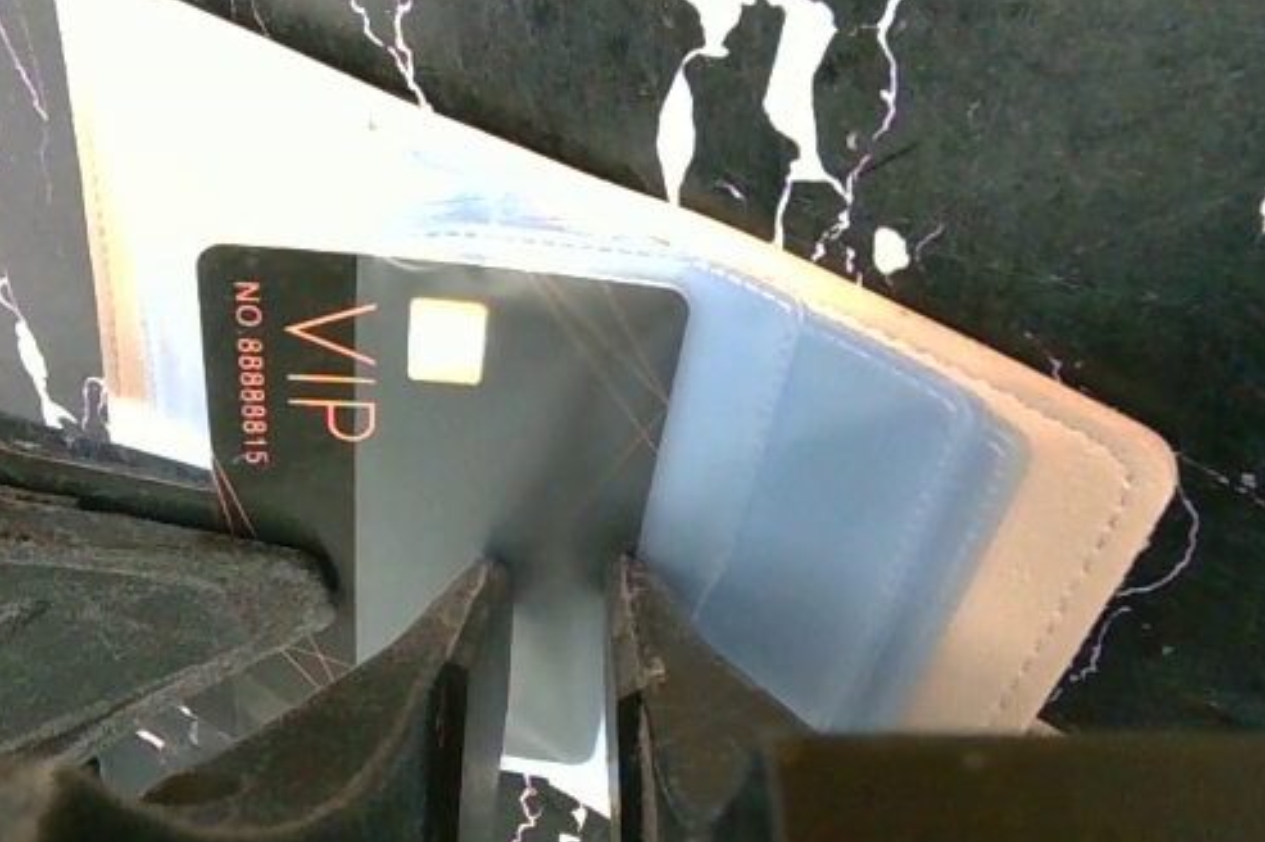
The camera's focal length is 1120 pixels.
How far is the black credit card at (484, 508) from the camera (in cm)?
14.3
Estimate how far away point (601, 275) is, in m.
0.126
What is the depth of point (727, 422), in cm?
12.9
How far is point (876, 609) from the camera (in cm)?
12.8
